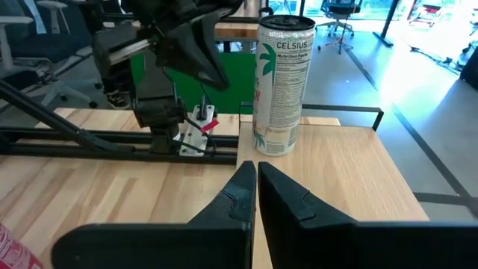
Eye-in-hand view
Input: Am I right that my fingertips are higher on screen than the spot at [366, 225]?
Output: yes
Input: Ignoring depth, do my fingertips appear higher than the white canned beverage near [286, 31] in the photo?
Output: no
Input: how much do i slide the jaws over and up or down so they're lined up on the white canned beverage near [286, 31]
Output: 0.034 m right / 0.065 m up
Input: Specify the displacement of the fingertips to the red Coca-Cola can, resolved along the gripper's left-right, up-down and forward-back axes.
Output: 0.274 m left / 0.186 m down / 0.122 m forward
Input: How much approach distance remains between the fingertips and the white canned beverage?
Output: 0.149 m
